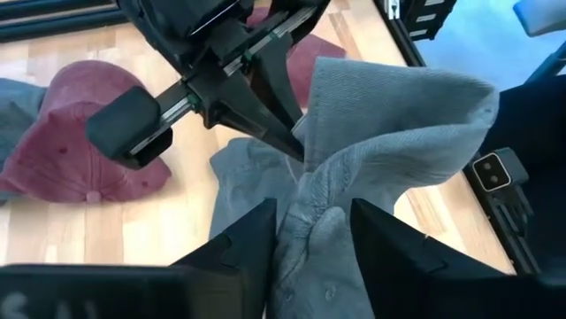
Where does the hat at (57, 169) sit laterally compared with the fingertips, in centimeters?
28.6cm to the left

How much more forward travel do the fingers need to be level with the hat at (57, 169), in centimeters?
About 22.1cm

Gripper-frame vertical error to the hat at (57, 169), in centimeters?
7.0cm down

